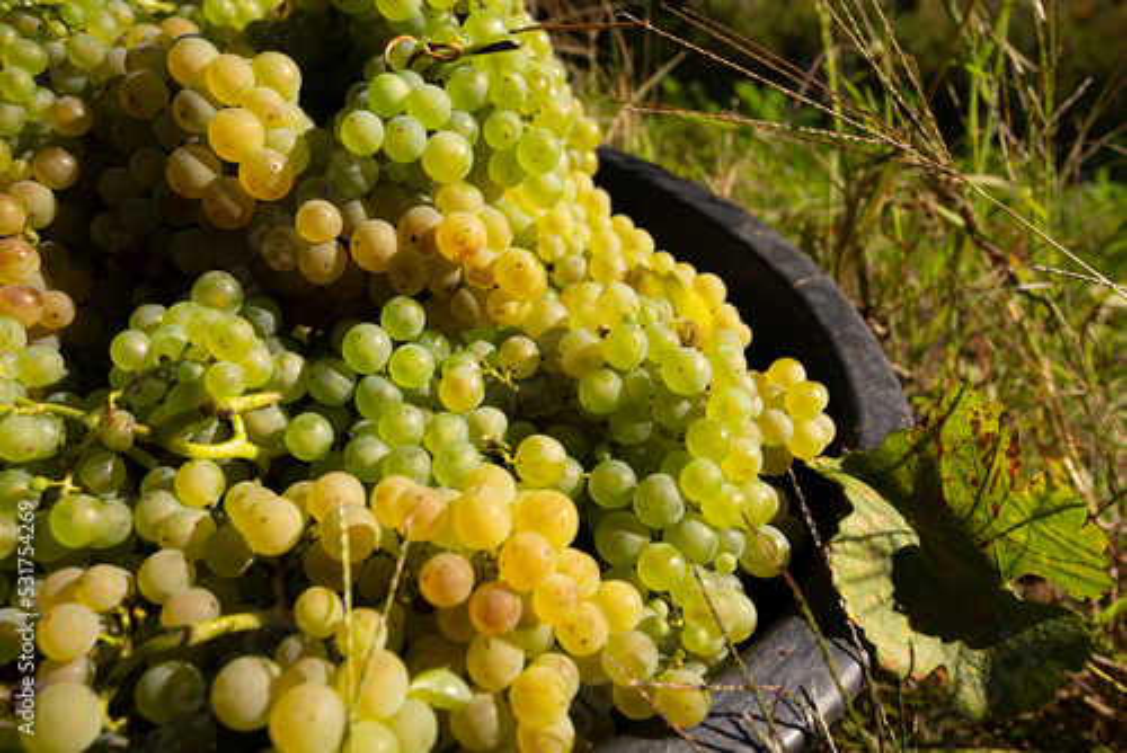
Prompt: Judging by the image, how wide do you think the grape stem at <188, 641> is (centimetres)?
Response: 0.4 cm.

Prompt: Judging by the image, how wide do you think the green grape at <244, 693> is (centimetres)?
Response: 1.5 cm.

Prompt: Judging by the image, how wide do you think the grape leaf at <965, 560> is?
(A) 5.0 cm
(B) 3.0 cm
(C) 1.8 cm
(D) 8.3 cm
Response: (D)

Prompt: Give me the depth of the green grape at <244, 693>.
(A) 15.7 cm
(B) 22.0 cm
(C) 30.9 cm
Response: (B)

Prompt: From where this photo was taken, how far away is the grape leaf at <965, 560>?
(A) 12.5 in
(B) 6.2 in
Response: (A)

